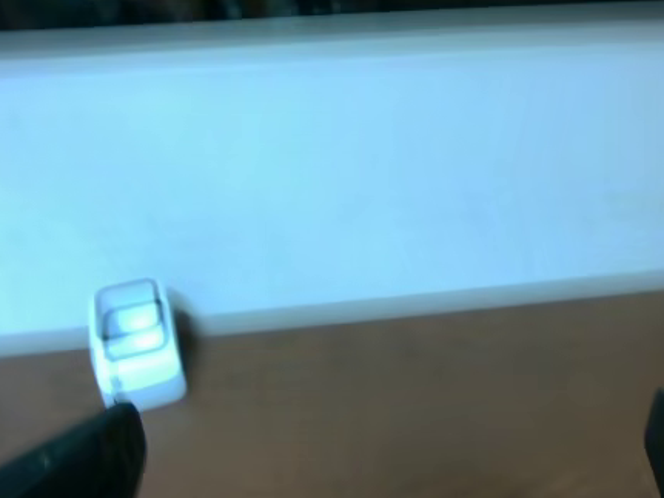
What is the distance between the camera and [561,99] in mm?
616

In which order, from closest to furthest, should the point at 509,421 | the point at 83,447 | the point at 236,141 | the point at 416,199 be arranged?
the point at 83,447, the point at 509,421, the point at 236,141, the point at 416,199

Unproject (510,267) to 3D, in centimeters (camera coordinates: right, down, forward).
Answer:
(26.8, 2.8, 72.4)

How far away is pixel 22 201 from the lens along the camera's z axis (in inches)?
25.60

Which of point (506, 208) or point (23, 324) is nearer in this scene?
point (506, 208)

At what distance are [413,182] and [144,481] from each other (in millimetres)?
454

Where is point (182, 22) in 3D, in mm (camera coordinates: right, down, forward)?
(-171, -263, 602)

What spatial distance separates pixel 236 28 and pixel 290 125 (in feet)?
0.407

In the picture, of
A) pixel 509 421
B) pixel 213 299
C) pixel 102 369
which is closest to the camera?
pixel 509 421

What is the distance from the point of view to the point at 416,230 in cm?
69.0

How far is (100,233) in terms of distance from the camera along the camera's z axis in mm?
673

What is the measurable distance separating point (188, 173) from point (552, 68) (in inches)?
18.56

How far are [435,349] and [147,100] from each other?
45.5 centimetres

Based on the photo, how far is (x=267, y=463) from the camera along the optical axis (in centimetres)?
49.7

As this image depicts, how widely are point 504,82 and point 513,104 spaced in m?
0.031

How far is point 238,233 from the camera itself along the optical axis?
0.680 meters

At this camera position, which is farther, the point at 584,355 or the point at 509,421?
the point at 584,355

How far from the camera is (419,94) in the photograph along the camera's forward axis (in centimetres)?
60.9

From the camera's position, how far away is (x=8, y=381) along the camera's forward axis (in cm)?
65.4

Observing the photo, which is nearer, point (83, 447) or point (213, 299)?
point (83, 447)

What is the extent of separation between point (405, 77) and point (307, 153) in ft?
0.499

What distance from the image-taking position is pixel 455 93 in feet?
1.999

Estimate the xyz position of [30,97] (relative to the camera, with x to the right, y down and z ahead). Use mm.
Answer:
(-335, -169, 598)
